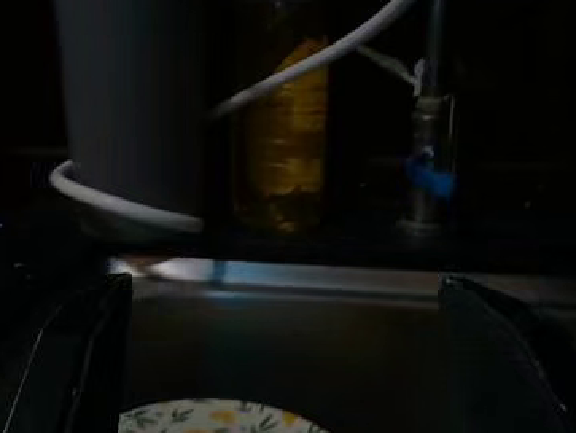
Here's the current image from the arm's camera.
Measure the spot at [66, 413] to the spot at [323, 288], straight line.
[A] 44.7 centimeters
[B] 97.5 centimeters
A

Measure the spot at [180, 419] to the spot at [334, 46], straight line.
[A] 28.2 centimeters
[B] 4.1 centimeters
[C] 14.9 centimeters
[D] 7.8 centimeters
A

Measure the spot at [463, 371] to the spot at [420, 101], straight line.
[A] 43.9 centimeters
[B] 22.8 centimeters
A

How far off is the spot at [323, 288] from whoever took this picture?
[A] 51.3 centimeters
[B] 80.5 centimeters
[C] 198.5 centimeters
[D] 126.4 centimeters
A

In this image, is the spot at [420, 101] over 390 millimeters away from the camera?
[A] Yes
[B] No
A

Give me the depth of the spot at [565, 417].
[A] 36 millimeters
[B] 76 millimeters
B

